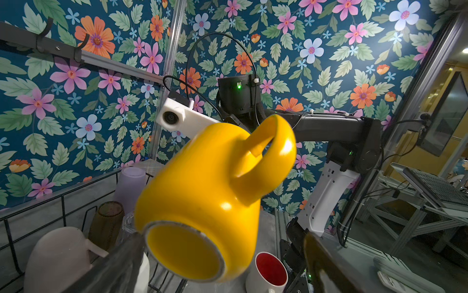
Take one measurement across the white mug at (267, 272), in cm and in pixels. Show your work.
Real span: about 9.6 cm
Opposite edges: (249, 272), (287, 272)
Span in the image = 287 - 249 = 38 px
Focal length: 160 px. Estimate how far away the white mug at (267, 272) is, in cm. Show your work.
Depth = focal length * real span / span in the image = 160 * 9.6 / 38 = 40.4 cm
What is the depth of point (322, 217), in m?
0.436
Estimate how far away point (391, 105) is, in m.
0.632
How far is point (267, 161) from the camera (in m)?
0.080
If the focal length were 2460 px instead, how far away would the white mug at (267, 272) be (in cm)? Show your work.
Depth = focal length * real span / span in the image = 2460 * 9.6 / 38 = 621.5 cm
